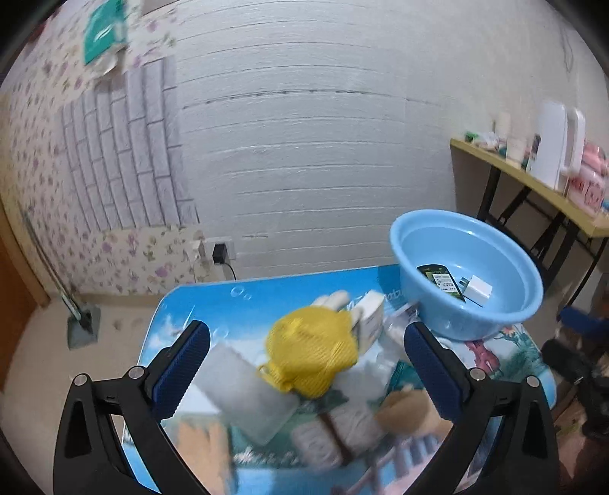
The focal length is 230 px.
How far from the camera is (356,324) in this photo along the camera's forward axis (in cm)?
23.4

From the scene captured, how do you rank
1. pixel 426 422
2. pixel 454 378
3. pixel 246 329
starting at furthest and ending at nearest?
pixel 246 329 → pixel 426 422 → pixel 454 378

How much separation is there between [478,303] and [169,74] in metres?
0.923

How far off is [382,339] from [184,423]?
0.257 meters

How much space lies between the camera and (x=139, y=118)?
1.653 ft

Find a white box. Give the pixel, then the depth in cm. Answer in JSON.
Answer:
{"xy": [371, 320], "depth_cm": 23.5}

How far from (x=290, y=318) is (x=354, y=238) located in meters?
0.662

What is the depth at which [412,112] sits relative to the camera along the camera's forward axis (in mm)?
582

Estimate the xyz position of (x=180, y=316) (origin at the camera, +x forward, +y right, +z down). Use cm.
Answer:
(30.7, -18.8, 9.3)

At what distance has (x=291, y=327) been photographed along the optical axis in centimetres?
22.1

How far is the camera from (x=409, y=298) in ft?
0.946

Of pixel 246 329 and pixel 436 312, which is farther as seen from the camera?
pixel 246 329

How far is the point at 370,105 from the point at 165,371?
0.740m

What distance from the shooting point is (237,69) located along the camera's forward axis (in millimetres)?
477

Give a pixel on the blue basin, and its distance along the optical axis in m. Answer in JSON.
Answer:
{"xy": [466, 274], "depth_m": 0.352}

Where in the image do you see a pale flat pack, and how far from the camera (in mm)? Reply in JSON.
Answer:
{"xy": [247, 396], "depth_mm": 188}

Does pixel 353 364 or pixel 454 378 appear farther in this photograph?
pixel 353 364

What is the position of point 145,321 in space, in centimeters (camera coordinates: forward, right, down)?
(91.1, -78.1, 33.0)

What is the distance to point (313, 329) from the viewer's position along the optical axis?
0.214 metres

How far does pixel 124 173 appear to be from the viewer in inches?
23.75

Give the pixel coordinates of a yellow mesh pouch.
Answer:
(312, 354)
